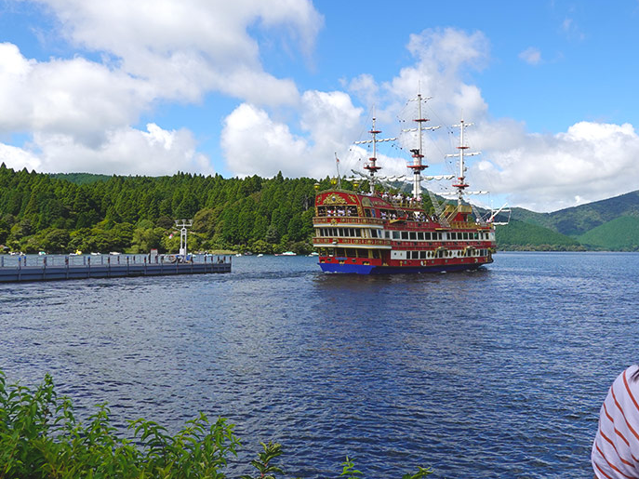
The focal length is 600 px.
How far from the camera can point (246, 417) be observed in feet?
51.8

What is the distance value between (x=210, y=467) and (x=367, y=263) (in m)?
64.7

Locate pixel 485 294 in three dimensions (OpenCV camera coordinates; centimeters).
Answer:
(1477, 491, 5226)

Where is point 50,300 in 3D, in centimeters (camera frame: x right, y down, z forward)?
(-1883, 433, 4476)

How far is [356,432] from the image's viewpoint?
14552 millimetres

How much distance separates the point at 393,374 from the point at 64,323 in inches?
799

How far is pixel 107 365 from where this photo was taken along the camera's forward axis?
73.5 ft

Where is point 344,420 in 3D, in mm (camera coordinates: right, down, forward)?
(676, 4666, 15537)

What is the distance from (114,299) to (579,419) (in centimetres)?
3752

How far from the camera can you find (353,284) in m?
61.8

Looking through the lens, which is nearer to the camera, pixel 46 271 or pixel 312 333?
pixel 312 333

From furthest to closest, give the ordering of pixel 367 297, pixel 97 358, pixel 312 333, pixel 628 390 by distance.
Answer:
pixel 367 297 → pixel 312 333 → pixel 97 358 → pixel 628 390

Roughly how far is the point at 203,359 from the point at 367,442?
11.4 m

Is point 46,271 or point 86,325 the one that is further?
point 46,271

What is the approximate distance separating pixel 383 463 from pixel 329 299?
3428 cm

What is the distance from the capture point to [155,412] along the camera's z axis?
16324 mm

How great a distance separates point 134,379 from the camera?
2025cm

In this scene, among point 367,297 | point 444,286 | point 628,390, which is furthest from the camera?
point 444,286

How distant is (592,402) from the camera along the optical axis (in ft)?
55.8

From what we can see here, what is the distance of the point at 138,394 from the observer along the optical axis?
1818cm

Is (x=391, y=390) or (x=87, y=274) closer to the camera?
(x=391, y=390)

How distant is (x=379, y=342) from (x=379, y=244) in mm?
42732

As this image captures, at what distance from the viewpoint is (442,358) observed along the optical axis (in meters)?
23.5
